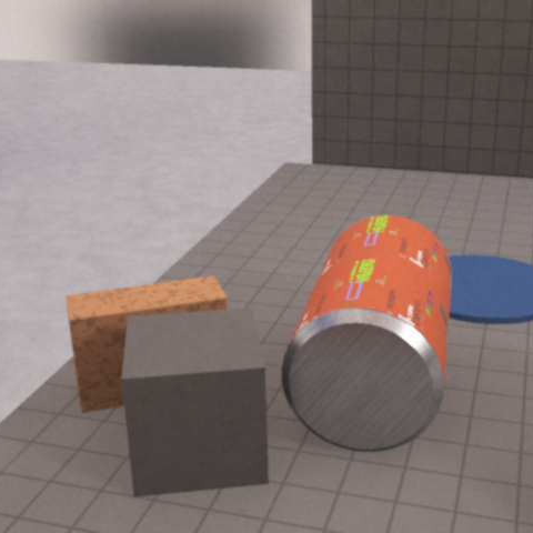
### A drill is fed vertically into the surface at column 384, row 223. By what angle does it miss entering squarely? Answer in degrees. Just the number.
2

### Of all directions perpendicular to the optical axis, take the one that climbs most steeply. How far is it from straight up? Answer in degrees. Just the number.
22

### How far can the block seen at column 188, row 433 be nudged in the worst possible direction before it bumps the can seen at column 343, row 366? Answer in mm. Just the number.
9

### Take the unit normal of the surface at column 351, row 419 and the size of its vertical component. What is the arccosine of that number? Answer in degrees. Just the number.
90

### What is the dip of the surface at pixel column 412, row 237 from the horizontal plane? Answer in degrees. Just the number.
23

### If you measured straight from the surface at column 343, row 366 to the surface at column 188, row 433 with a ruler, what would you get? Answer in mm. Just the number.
66

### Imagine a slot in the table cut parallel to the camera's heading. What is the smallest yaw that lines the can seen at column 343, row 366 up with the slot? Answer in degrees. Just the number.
14

